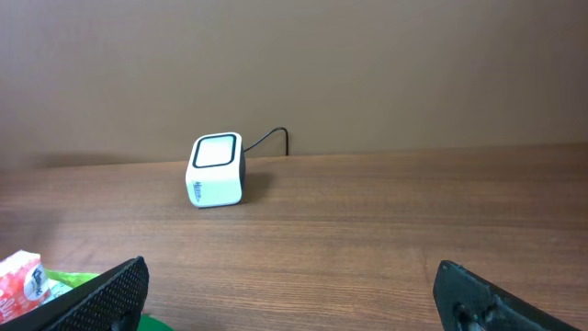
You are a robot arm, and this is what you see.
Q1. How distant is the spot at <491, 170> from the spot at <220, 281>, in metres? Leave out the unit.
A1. 0.462

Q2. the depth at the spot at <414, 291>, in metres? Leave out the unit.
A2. 0.303

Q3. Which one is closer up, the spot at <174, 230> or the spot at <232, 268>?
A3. spot at <232, 268>

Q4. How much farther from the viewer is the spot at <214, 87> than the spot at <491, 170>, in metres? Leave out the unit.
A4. 0.115

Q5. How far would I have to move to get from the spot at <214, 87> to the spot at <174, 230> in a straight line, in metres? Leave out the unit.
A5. 0.302

